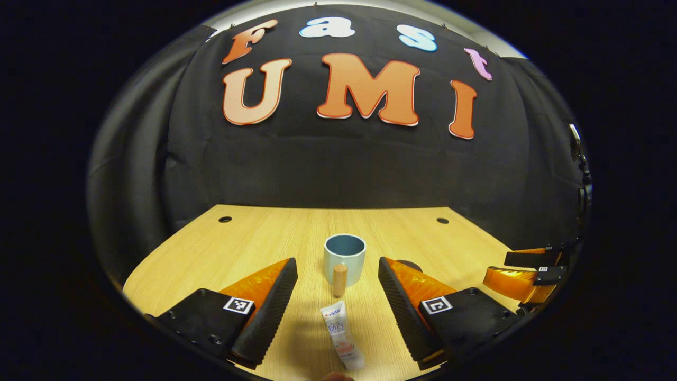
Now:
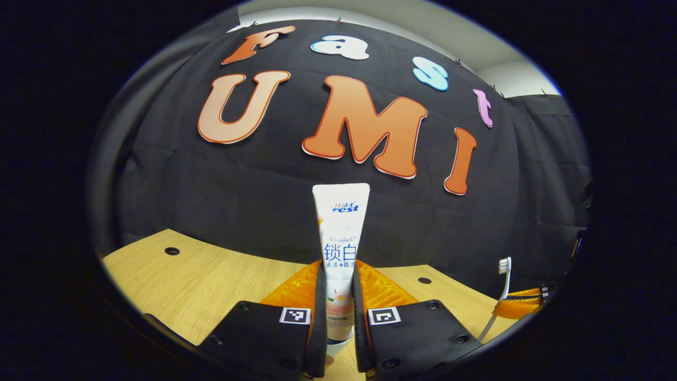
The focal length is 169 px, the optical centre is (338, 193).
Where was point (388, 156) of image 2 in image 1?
[390, 109]
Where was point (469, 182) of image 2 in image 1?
[475, 127]
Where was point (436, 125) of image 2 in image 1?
[431, 80]
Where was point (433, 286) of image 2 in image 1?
[451, 227]
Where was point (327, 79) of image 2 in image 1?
[323, 58]
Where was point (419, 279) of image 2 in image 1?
[437, 219]
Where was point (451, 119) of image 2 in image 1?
[446, 74]
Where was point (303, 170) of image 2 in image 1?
[323, 130]
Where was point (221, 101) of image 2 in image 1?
[239, 92]
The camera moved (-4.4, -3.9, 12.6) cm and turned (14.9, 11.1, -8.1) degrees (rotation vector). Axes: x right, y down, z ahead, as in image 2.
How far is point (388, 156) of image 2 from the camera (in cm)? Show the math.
Match in image 1: (390, 109)
Lens distortion: too large to triangulate
Estimated depth ≈ 51.5 cm
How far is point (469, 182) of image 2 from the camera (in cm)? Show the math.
Match in image 1: (475, 127)
Lens distortion: too large to triangulate
Estimated depth ≈ 60.8 cm
